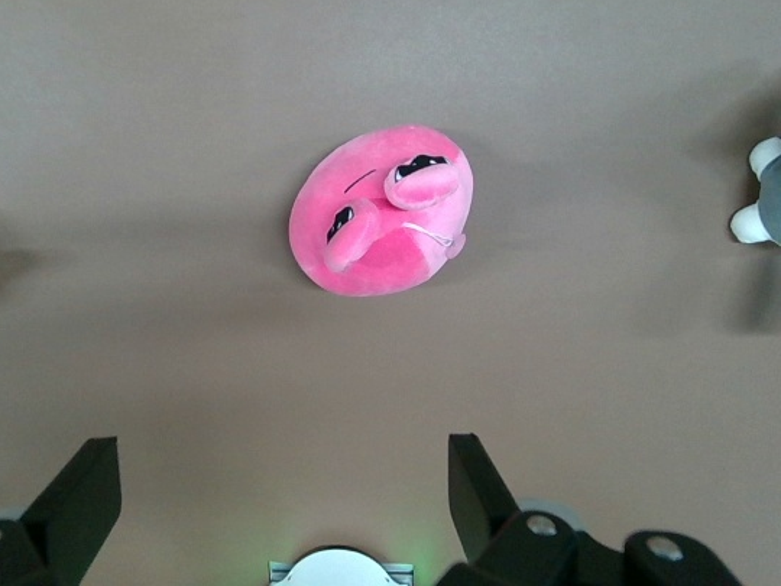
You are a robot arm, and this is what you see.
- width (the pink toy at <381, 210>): 0.169 metres
